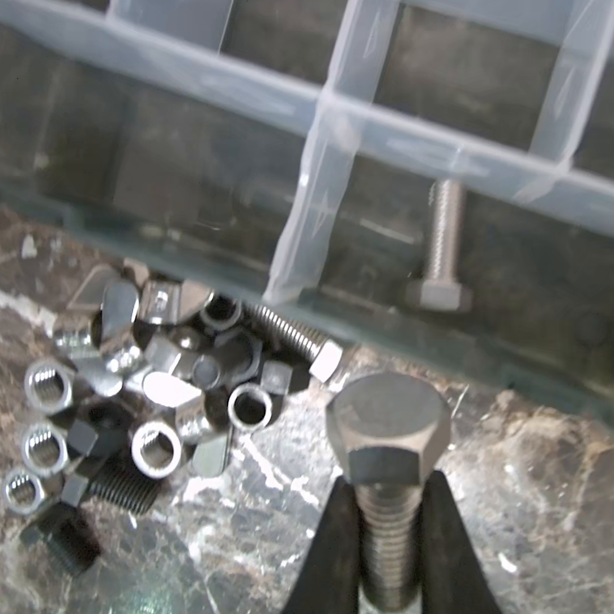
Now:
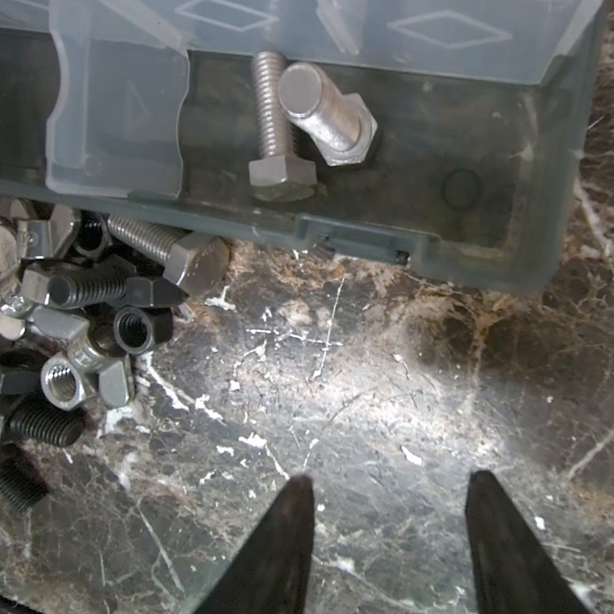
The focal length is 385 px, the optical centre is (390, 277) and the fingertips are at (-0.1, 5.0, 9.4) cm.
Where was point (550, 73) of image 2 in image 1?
out of view
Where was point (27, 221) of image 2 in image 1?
[155, 283]
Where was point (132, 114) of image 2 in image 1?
[319, 219]
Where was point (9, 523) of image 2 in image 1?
[43, 584]
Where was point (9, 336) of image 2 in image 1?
[103, 392]
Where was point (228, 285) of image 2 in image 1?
[348, 373]
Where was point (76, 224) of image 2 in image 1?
[212, 296]
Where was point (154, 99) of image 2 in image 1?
[331, 201]
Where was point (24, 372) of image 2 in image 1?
[113, 432]
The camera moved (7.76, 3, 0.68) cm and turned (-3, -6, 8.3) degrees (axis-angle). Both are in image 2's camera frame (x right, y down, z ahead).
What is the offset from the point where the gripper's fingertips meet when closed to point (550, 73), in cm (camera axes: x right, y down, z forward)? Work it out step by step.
In image 1: out of view, so can't triangulate
Depth ≈ 12.7 cm
Right of the camera ≈ 5.3 cm
Down from the camera ≈ -6.3 cm
From the fingertips = (right, down, depth) - fingertips = (5.3, -6.3, 12.7) - (-0.1, 5.0, 9.4) = (5.4, -11.3, 3.3) cm
Between the fingers? no
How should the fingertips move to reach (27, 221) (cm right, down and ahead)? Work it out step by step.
In image 1: (155, 283)
Lens distortion: small
With the camera's turn undone = (155, 283) rotated by (3, 6, -8.3) degrees = (209, 292)
Shift in x = 209 - 27 = 182 px
Pixels from centre = 209 - 390 = -181 px
Depth = (focal length * move right - pixels from centre * move ahead) / shift = (385 * 7.76 - (-181) * 0.68) / 182 = (2987.6 - (-123.08)) / 182 = 3110.68 / 182 = 17.1 cm
Right of the camera = (x - centre x) * depth / focal length = (27 - 390) * 17.1 / 385 = -16.1 cm
Down from the camera = (y - centre y) * depth / focal length = (221 - 277) * 17.1 / 385 = -2.5 cm
From the fingertips = (right, down, depth) - fingertips = (-16.1, -2.5, 17.1) - (-0.1, 5.0, 9.4) = (-16.0, -7.5, 7.7) cm
Between the fingers? no
